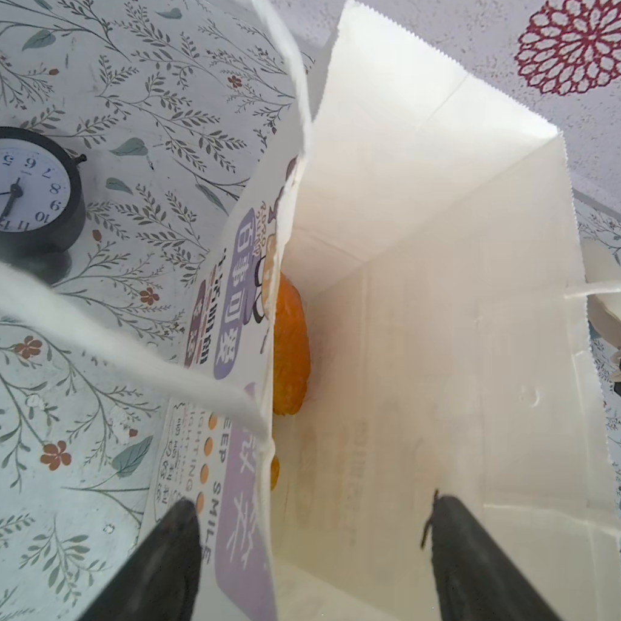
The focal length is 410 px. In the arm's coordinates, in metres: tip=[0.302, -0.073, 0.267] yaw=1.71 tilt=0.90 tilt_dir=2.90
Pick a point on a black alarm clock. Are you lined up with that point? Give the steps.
Black alarm clock: at (11, 196)
Where the gripper would land, going straight down: (176, 471)
Gap right in the image: about -0.138 m
Gap up in the image: about 0.178 m
Image right, in the arm's axes = (cos(yaw), sin(yaw)) = (cos(1.71), sin(1.71)) = (-0.139, 0.990)
Image up, in the arm's axes = (-sin(yaw), cos(yaw)) = (-0.990, -0.139)
Move = gap right * image right + gap up * image up = -0.138 * (-0.139, 0.990) + 0.178 * (-0.990, -0.139) = (-0.157, -0.161) m
Target = tip + move = (0.302, -0.073) + (-0.157, -0.161) = (0.145, -0.234) m
Distance to move = sqrt((-0.157)^2 + (-0.161)^2) = 0.225 m
Lined up (within 0.02 m)? 0.225 >= 0.02, so no
